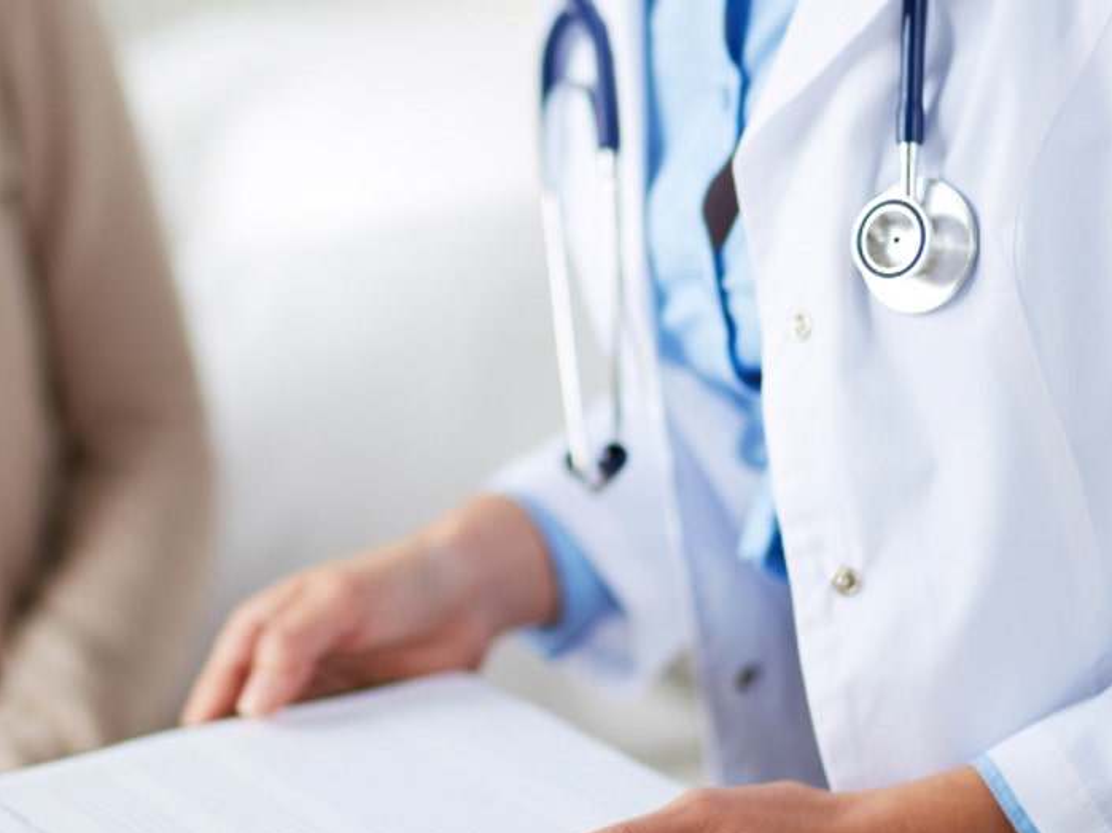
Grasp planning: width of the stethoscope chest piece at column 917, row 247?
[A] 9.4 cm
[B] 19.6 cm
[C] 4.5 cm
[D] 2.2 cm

C

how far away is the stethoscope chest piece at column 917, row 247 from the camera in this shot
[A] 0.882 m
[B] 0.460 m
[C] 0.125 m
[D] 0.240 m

A

